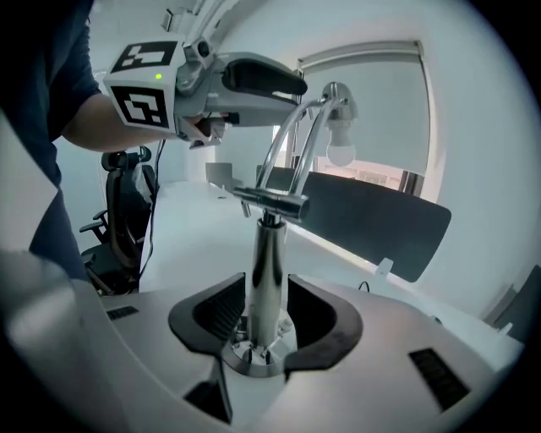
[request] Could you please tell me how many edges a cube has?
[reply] A cube has twelve edges.
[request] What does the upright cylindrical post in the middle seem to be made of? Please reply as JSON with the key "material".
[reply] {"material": "shiny metal"}
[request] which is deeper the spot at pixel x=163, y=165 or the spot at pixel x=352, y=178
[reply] spot at pixel x=163, y=165
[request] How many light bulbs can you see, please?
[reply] Just one.
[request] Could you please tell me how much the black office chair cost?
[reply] Sorry, the photo can't show that.
